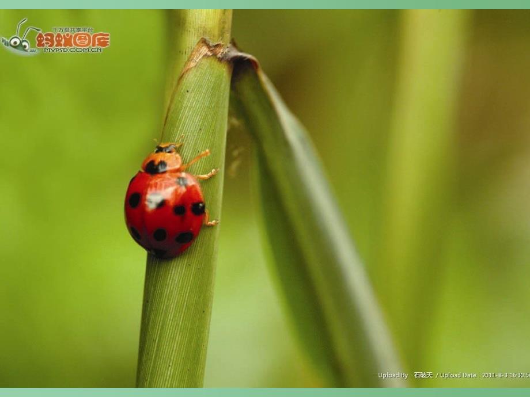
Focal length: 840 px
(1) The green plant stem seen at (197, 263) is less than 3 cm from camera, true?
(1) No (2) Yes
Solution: 1
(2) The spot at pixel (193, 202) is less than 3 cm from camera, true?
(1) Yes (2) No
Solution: 2
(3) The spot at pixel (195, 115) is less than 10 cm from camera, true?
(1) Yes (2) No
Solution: 1
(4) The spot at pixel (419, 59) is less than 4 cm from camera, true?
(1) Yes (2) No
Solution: 2
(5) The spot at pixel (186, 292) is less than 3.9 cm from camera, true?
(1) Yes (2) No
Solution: 2
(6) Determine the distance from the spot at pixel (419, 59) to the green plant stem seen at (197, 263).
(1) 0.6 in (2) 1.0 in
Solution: 2
